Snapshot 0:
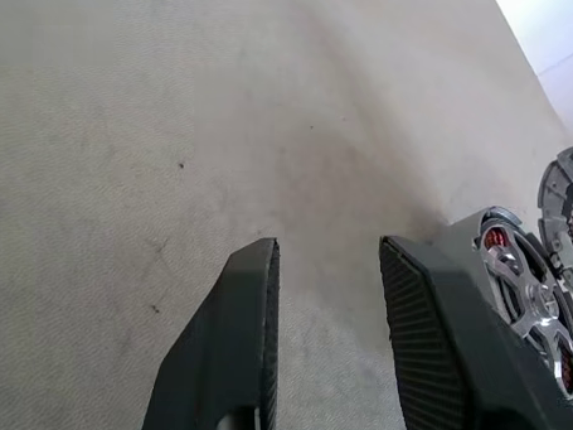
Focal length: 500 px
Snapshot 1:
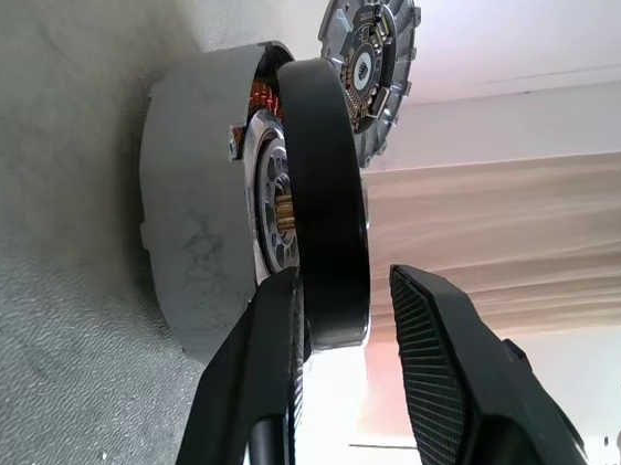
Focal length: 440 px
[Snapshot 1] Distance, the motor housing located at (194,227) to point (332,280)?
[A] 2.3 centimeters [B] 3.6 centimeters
B

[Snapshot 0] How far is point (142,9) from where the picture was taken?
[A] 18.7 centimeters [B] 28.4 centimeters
A

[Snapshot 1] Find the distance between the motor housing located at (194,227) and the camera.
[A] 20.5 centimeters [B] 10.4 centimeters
B

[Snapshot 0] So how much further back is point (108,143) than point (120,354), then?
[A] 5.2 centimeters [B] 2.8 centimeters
B

